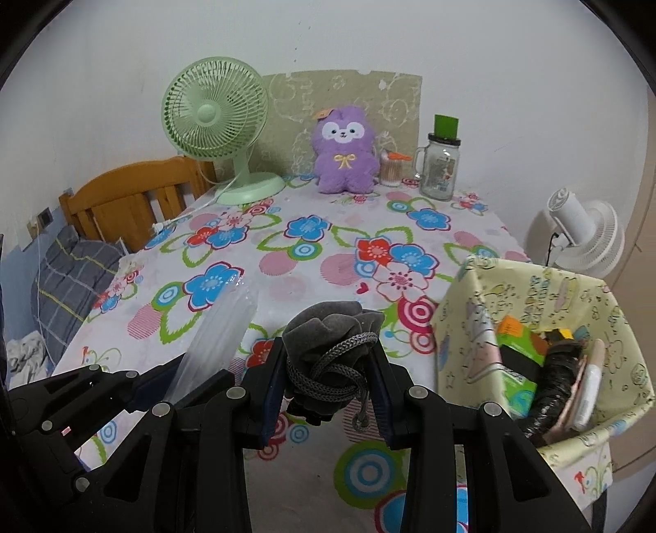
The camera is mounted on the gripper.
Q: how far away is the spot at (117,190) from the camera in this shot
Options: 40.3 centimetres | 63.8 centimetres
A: 63.8 centimetres
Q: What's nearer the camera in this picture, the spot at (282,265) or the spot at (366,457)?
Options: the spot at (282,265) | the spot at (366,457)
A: the spot at (366,457)
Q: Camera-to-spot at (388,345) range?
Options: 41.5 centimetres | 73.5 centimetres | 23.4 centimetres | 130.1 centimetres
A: 23.4 centimetres
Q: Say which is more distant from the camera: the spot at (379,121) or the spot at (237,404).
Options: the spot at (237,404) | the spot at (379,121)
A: the spot at (379,121)
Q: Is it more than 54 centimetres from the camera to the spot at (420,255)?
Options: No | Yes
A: No
